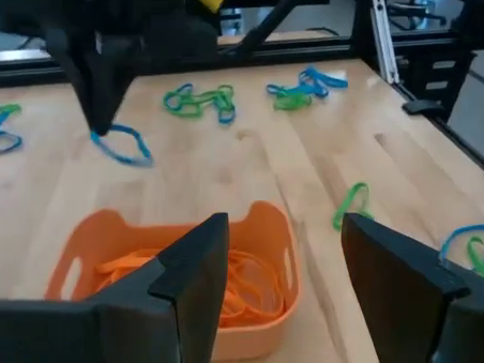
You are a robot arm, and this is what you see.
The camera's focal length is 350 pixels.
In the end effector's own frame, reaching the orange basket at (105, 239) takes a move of 5.0 inches to the left, 3.3 inches down and 5.4 inches forward.
